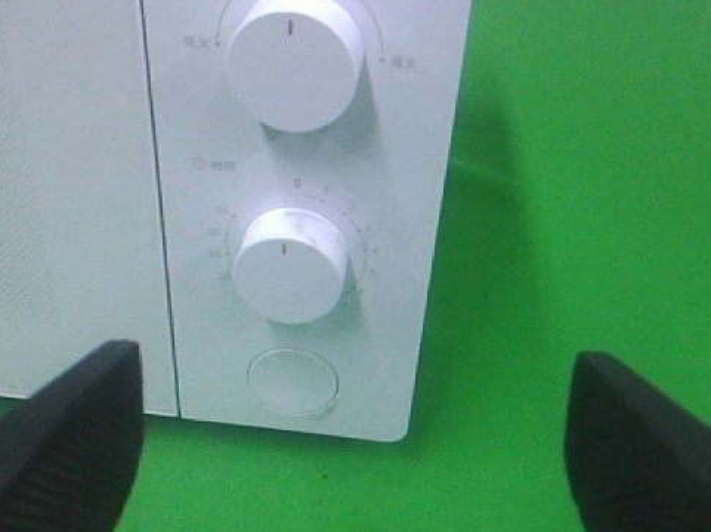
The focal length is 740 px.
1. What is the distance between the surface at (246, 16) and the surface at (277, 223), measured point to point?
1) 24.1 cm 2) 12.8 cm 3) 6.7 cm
3)
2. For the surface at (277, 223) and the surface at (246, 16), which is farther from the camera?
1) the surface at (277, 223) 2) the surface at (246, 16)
1)
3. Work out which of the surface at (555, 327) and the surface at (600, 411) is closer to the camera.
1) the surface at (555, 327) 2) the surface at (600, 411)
2)
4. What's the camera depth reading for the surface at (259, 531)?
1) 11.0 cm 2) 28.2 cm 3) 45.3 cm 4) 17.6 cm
2)
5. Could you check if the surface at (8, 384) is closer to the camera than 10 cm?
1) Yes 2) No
2)
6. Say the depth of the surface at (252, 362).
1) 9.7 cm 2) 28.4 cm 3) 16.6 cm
2)
